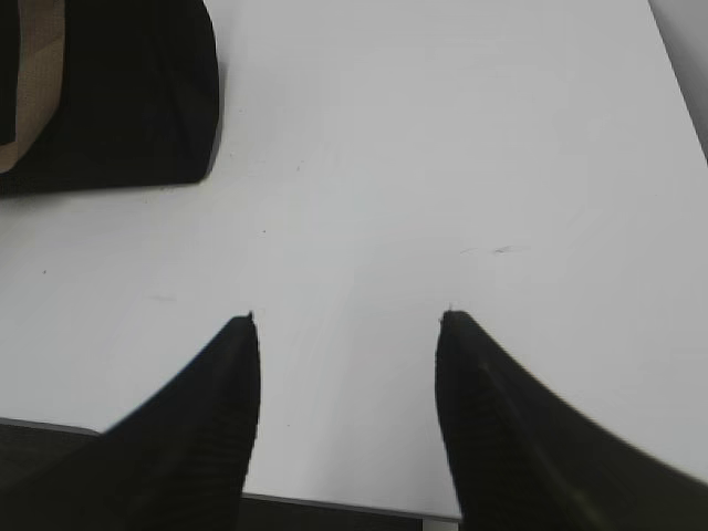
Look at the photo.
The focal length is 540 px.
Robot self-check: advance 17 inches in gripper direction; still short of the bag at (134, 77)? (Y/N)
N
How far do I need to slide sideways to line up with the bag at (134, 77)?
It comes to 13.5 centimetres left.
